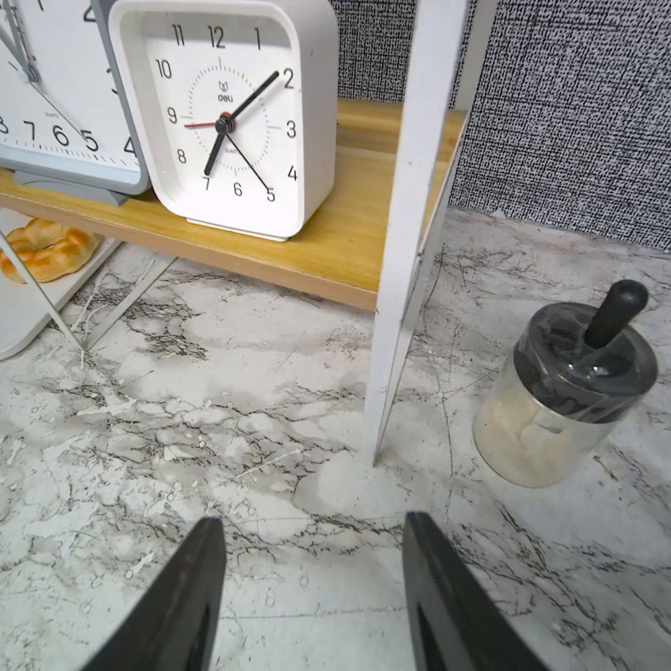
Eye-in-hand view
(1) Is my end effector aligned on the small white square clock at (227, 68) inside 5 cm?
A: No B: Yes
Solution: A
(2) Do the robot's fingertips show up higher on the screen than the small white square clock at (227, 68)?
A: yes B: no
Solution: B
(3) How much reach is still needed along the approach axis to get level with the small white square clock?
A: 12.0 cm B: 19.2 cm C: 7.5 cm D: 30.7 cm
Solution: A
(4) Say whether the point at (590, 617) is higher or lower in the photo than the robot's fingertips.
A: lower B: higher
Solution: A
